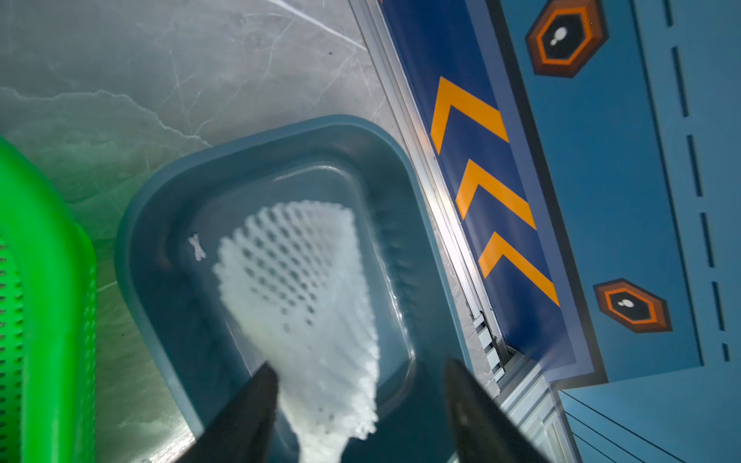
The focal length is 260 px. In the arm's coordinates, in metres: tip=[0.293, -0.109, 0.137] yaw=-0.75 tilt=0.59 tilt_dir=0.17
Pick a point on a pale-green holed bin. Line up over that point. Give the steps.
Pale-green holed bin: pixel (58, 351)
Spot straight below the gripper: (306, 292)
Gap right in the image ~ -0.095 m
Gap up in the image ~ 0.013 m (measured in the arm's xy plane; from this camera angle, the point appears below the landing spot)
Image right, in the arm's axes = (cos(yaw), sin(yaw)) = (cos(-0.75), sin(-0.75)) = (0.732, -0.682)
Image up, in the arm's axes = (-sin(yaw), cos(yaw)) = (0.682, 0.732)
Move = gap right * image right + gap up * image up = -0.095 * (0.732, -0.682) + 0.013 * (0.682, 0.732) = (-0.061, 0.074) m
New position = tip + move = (0.293, -0.109) + (-0.061, 0.074) = (0.232, -0.035) m
Distance to move = sqrt((-0.061)**2 + 0.074**2) = 0.096 m
Lined up to begin with (within 0.02 m)? 0.096 >= 0.02, so no
